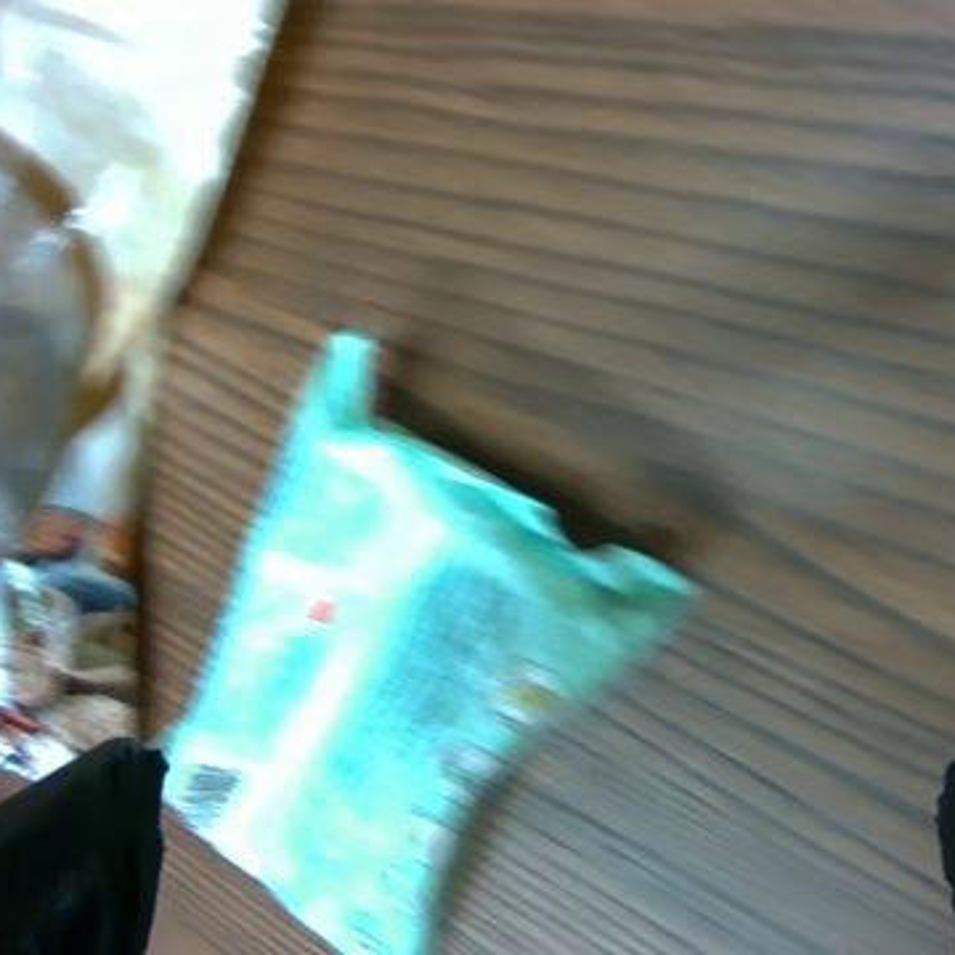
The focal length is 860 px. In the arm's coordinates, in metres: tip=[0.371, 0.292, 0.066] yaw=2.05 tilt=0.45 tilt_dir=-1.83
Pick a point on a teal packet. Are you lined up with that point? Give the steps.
Teal packet: at (431, 627)
Spot straight below the gripper: (704, 613)
Gap right in the picture ≈ -0.043 m
Gap up in the picture ≈ 0.000 m
Picture right, in the arm's axes = (cos(yaw), sin(yaw)) = (cos(2.05), sin(2.05)) = (-0.461, 0.887)
Picture up, in the arm's axes = (-sin(yaw), cos(yaw)) = (-0.887, -0.461)
Move = gap right × picture right + gap up × picture up = -0.043 × (-0.461, 0.887) + 0.000 × (-0.887, -0.461) = (0.020, -0.038) m
Goal = tip + move = (0.371, 0.292) + (0.020, -0.038) = (0.391, 0.254) m
Length of the move = √(0.020² + (-0.038)²) = 0.043 m
Lined up (within 0.02 m)? 0.043 ≥ 0.02, so no
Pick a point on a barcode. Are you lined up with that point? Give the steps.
Barcode: at (213, 783)
Spot straight below the gripper: (704, 613)
Gap right in the picture ≈ -0.099 m
Gap up in the picture ≈ -0.042 m
Picture right, in the arm's axes = (cos(yaw), sin(yaw)) = (cos(2.05), sin(2.05)) = (-0.461, 0.887)
Picture up, in the arm's axes = (-sin(yaw), cos(yaw)) = (-0.887, -0.461)
Move = gap right × picture right + gap up × picture up = -0.099 × (-0.461, 0.887) + (-0.042) × (-0.887, -0.461) = (0.083, -0.068) m
Goal = tip + move = (0.371, 0.292) + (0.083, -0.068) = (0.454, 0.224) m
Length of the move = √(0.083² + (-0.068)²) = 0.107 m
Lined up (within 0.02 m)? 0.107 ≥ 0.02, so no
